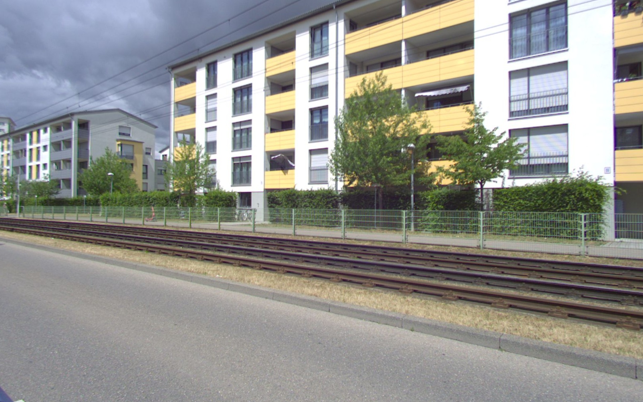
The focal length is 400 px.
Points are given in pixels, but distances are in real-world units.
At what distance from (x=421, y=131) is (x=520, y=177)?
4.98m

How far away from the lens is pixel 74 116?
53.4m

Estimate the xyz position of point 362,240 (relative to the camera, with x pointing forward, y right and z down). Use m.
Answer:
(14.67, 1.46, 1.40)

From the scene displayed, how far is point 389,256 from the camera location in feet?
35.0

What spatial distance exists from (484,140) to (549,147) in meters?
4.12

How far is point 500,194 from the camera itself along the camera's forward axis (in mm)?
16820

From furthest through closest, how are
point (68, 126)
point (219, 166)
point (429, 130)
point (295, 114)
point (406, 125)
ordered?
point (68, 126)
point (219, 166)
point (295, 114)
point (429, 130)
point (406, 125)

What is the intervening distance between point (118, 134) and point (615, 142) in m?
59.9

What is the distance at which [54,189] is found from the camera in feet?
162

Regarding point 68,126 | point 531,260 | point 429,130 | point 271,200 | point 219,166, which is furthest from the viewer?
point 68,126

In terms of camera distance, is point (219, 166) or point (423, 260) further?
point (219, 166)

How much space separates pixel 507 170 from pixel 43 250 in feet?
62.0

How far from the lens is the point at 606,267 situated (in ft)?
29.6

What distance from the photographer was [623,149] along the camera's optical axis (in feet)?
54.9

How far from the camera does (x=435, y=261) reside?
32.2ft

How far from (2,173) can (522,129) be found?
7666 centimetres

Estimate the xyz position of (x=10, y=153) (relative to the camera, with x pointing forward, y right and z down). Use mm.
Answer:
(69017, -55759, -8257)

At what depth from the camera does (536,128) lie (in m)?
18.8

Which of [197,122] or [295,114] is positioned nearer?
[295,114]

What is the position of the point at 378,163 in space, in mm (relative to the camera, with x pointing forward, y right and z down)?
(18498, 2623, -1680)

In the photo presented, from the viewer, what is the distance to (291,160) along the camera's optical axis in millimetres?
30812

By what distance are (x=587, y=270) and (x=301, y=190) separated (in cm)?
1639

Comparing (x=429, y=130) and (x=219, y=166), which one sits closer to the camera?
(x=429, y=130)
